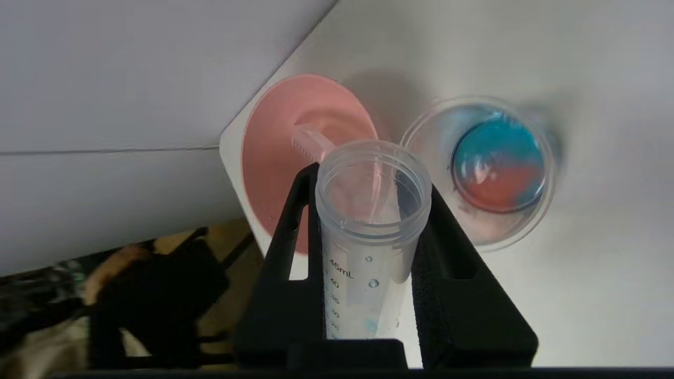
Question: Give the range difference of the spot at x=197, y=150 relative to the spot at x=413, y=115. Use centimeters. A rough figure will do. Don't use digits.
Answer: fifteen centimetres

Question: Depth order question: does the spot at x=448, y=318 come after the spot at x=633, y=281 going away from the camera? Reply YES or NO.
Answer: NO

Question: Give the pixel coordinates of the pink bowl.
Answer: x=274, y=158

